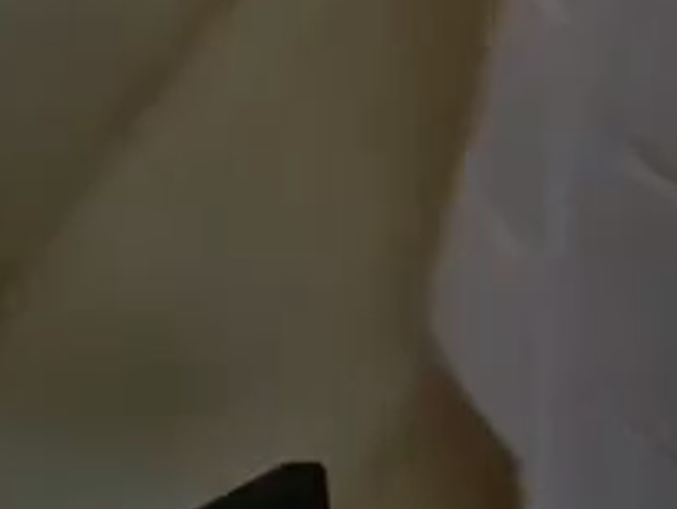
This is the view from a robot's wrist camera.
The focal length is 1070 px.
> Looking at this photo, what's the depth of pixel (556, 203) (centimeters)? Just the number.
9.3
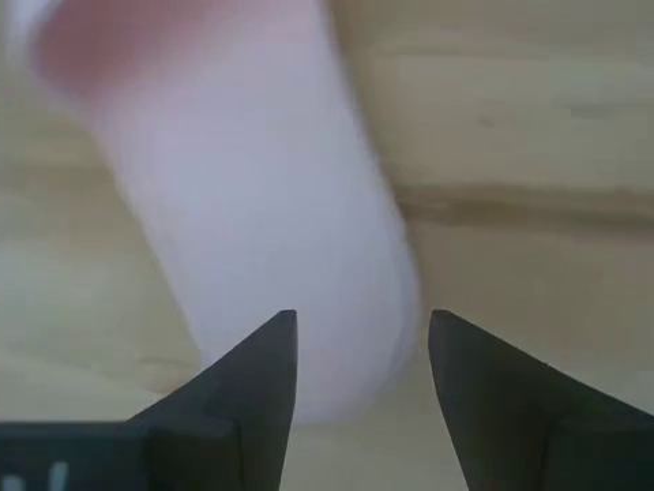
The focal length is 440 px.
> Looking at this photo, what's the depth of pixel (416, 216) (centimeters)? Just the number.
14.4
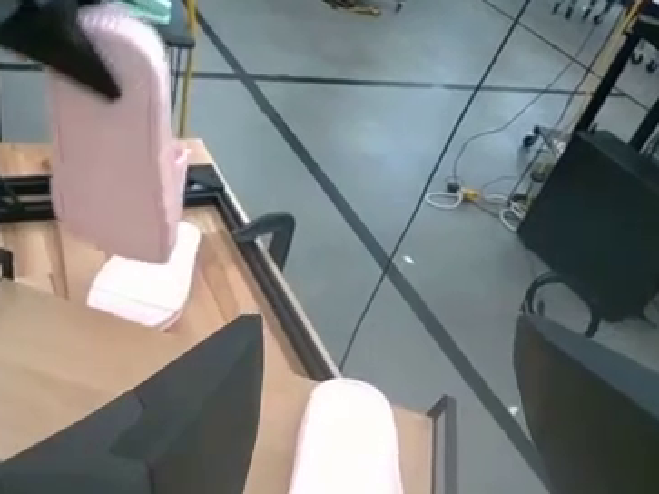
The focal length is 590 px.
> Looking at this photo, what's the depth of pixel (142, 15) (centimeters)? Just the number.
103.3
